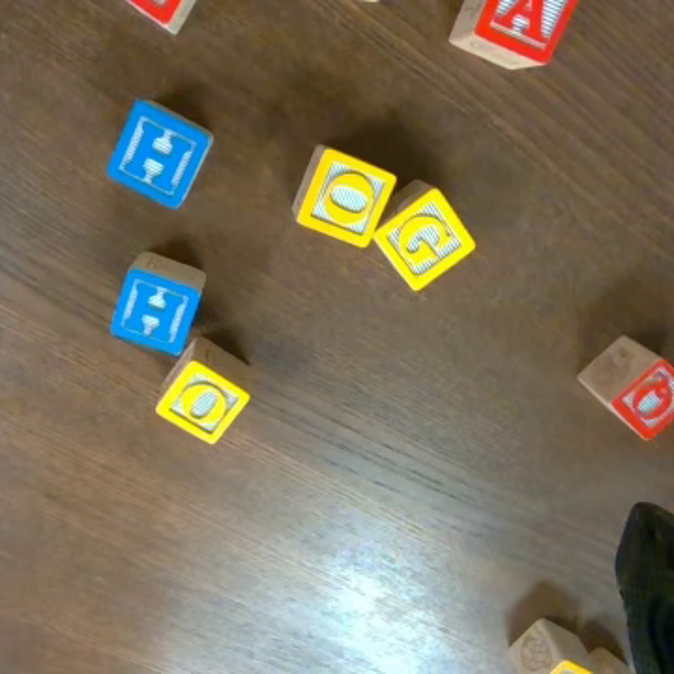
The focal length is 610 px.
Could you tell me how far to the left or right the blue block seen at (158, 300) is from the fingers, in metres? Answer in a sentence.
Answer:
To line the gripper up with the blue block seen at (158, 300), it needs to move 0.049 m left.
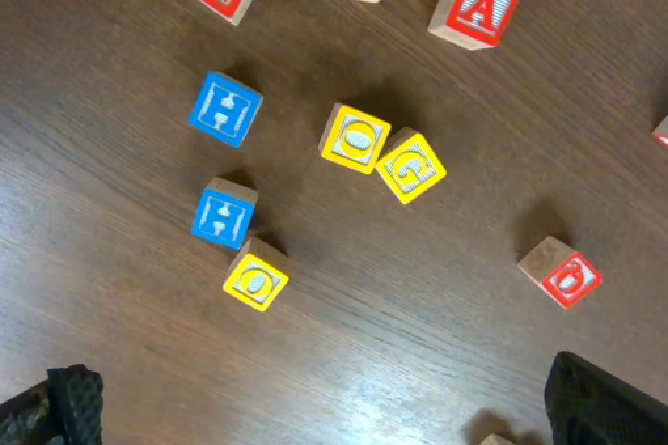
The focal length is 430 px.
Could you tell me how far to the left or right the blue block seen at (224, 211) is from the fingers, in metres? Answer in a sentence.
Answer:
To line the gripper up with the blue block seen at (224, 211), it needs to move 0.049 m left.
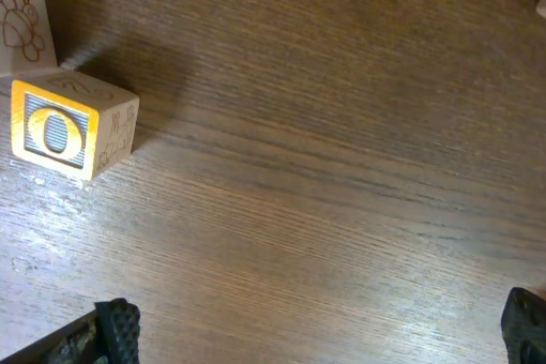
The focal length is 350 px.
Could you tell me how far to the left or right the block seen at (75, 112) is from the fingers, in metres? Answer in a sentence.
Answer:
To line the gripper up with the block seen at (75, 112), it needs to move 0.083 m left.
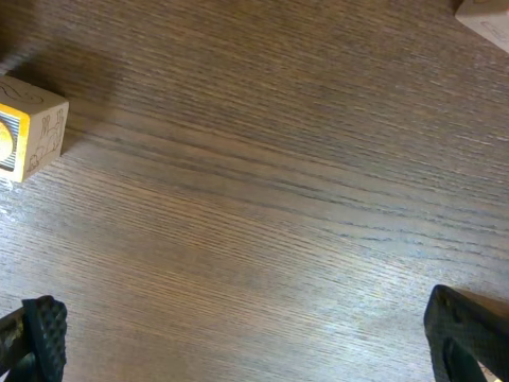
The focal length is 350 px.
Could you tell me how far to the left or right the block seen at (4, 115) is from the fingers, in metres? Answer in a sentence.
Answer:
To line the gripper up with the block seen at (4, 115), it needs to move 0.083 m left.
